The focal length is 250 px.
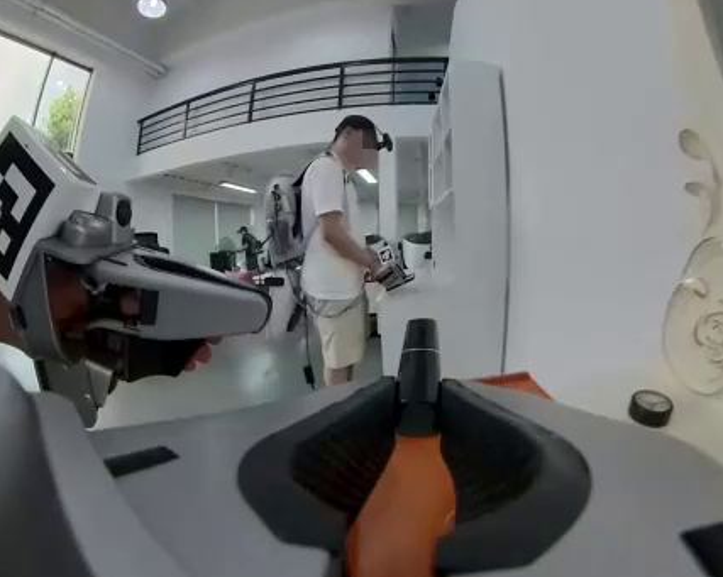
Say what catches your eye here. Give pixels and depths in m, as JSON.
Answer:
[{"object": "slim black tube", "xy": [415, 357], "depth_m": 0.118}]

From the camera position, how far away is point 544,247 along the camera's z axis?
2.148ft

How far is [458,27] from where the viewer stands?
1.621 metres

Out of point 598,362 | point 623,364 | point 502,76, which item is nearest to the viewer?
point 623,364

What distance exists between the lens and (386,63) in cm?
273.4

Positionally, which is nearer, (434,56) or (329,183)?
(329,183)

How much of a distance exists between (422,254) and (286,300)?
1.464 meters

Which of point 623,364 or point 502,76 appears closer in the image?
point 623,364

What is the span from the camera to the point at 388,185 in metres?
2.915

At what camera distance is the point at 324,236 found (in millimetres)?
1029

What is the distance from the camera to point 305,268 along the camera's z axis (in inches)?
44.87

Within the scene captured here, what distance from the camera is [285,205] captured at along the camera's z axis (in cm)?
109.7

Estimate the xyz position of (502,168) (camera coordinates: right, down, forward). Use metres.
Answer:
(0.601, -0.526, 0.923)

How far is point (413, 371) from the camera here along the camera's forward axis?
11.1cm

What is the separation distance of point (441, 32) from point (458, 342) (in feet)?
13.729

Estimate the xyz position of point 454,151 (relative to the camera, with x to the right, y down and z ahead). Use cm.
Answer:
(38.4, -59.3, 95.0)

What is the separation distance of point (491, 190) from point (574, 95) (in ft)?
1.935

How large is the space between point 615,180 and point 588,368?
16.81 inches
